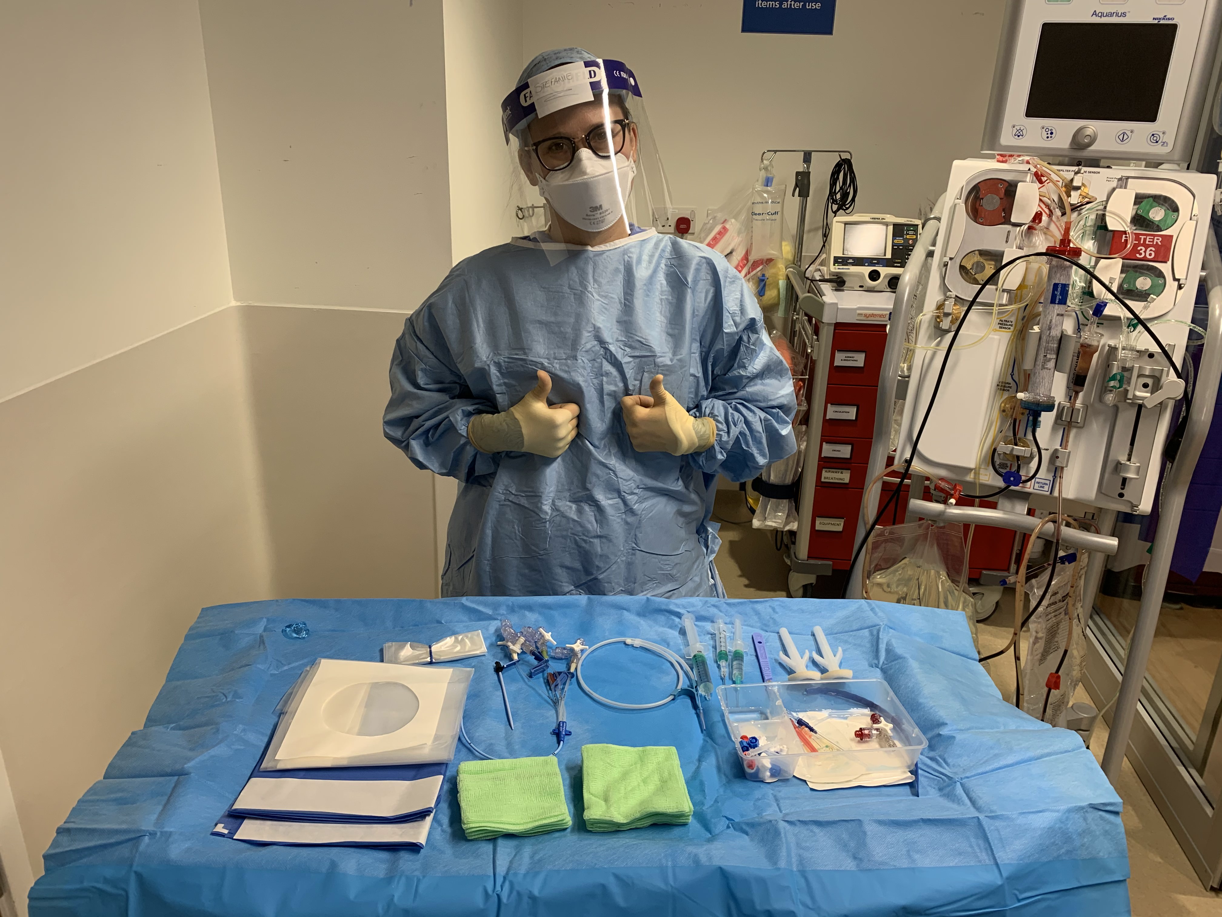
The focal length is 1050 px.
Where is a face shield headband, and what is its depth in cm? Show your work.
Pixel: (565, 91)
Edge pixels: (501, 111), (629, 70)
Apparent size = sqrt((629 - 501)^2 + (111 - 70)^2) = 134 px
True size: about 16.5 cm
Depth = focal length * true size / apparent size = 1050 * 16.5 / 134 = 129.3 cm
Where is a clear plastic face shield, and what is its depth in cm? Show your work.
Pixel: (582, 154)
Edge pixels: (569, 64), (594, 242)
Apparent size = sqrt((594 - 569)^2 + (242 - 64)^2) = 180 px
True size: about 22.8 cm
Depth = focal length * true size / apparent size = 1050 * 22.8 / 180 = 133.0 cm
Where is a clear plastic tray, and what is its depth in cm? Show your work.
Pixel: (835, 720)
Edge pixels: (727, 723), (923, 737)
Apparent size = sqrt((923 - 727)^2 + (737 - 723)^2) = 196 px
True size: about 21.0 cm
Depth = focal length * true size / apparent size = 1050 * 21.0 / 196 = 112.5 cm
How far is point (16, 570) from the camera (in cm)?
142.0
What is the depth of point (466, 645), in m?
1.221
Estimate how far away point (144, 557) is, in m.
1.705
